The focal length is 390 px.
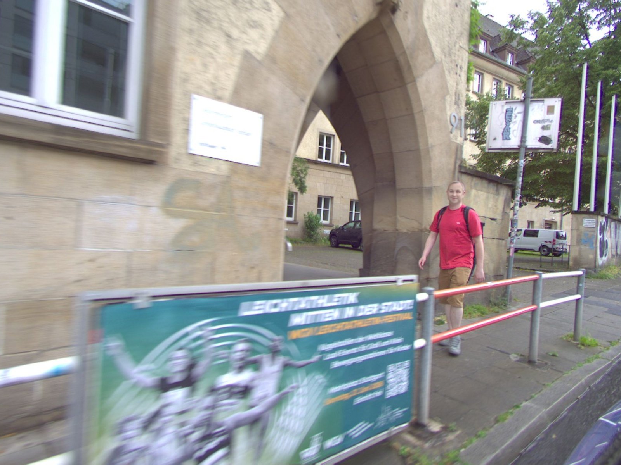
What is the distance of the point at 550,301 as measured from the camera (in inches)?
286

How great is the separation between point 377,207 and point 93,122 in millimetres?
4290

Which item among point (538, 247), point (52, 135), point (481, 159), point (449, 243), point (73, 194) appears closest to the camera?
point (52, 135)

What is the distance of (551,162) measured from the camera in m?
18.1

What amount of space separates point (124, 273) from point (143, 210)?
1.50 ft

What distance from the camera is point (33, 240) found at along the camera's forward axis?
2349 mm

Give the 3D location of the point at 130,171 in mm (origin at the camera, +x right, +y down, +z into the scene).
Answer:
(-1280, -416, 2710)

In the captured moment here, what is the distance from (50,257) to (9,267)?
0.22 meters

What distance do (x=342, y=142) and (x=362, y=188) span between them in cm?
96

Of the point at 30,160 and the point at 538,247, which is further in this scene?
the point at 538,247

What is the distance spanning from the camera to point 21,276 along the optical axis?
231cm

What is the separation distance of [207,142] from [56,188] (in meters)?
1.12

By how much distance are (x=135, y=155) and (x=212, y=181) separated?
63cm

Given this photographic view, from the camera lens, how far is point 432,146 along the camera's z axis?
17.3 ft

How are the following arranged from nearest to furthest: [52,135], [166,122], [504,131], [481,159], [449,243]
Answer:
[52,135], [166,122], [449,243], [504,131], [481,159]

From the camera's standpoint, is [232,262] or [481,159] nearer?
[232,262]

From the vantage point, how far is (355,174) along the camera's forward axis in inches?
264

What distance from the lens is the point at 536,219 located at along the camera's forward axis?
36980mm

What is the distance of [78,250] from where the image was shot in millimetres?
2515

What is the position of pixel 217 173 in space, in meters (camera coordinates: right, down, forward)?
(-0.77, -0.47, 3.16)

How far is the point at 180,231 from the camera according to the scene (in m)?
2.98

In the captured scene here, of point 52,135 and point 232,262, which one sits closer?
point 52,135

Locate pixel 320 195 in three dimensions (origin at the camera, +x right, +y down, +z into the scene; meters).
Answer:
(0.64, -2.33, 24.72)
